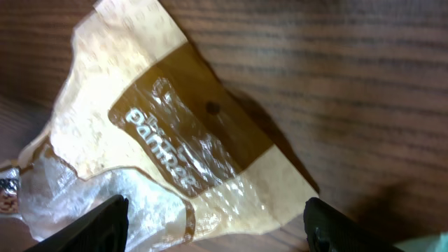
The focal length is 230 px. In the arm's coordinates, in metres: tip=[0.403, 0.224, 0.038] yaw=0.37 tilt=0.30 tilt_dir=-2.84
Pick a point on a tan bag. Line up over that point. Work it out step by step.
Tan bag: at (176, 140)
Going straight down, the gripper lands at: (237, 172)
Error right in the image ≈ -0.033 m
Error up in the image ≈ 0.015 m
Image right, in the arm's axes = (cos(yaw), sin(yaw)) = (cos(0.37), sin(0.37)) = (0.932, 0.362)
Image up, in the arm's axes = (-sin(yaw), cos(yaw)) = (-0.362, 0.932)
Move = error right × image right + error up × image up = -0.033 × (0.932, 0.362) + 0.015 × (-0.362, 0.932) = (-0.036, 0.002) m
Target = tip + move = (0.403, 0.224) + (-0.036, 0.002) = (0.367, 0.226) m
Length of the move = √((-0.036)² + 0.002²) = 0.036 m
Already lined up (within 0.02 m)? 0.036 ≥ 0.02, so no
